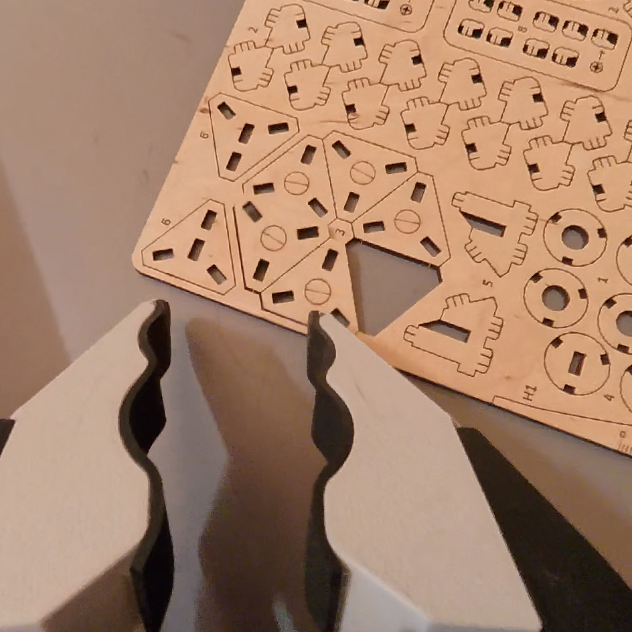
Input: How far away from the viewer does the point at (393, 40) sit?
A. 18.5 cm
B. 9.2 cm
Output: A
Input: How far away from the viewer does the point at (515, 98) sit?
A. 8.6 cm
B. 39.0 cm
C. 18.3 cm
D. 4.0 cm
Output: C
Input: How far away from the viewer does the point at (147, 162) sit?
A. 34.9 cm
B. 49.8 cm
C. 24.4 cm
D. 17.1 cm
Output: D
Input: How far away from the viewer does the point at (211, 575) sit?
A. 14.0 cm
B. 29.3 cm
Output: A
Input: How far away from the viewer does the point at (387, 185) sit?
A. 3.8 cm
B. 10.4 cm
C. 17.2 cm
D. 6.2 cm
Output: C
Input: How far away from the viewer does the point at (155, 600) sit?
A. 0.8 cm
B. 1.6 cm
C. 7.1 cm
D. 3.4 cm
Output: C
